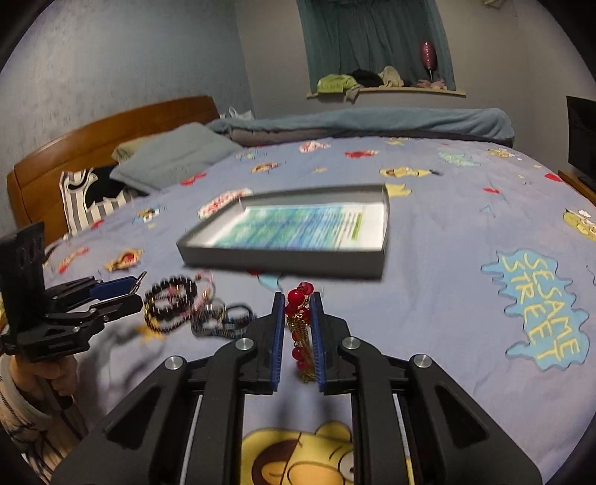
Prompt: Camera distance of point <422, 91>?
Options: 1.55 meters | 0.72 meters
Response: 1.55 meters

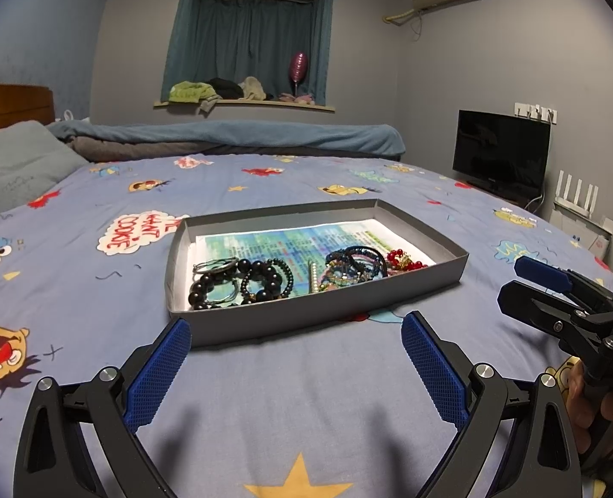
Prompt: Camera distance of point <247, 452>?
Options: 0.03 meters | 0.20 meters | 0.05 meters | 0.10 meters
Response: 0.10 meters

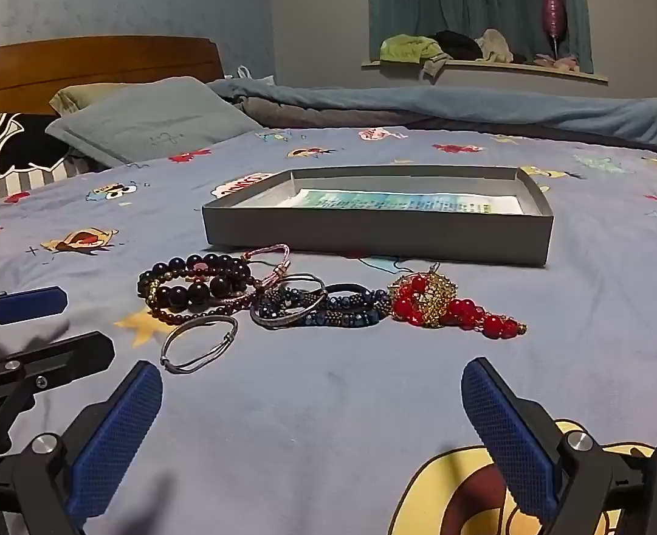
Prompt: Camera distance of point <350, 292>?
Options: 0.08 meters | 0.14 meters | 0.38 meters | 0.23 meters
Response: 0.23 meters

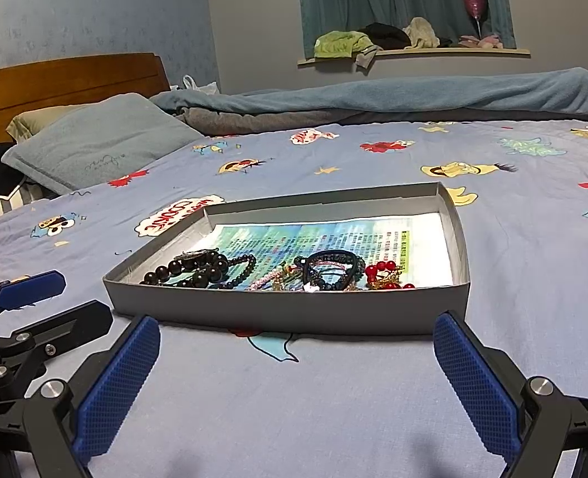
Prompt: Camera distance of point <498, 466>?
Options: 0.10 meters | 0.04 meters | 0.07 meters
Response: 0.10 meters

